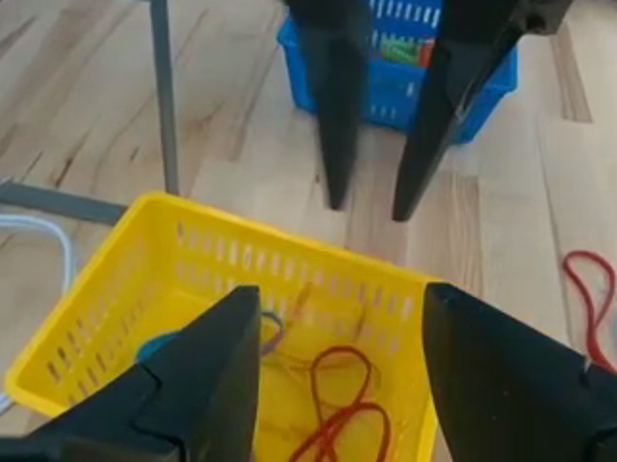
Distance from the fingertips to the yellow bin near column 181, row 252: 21 centimeters.
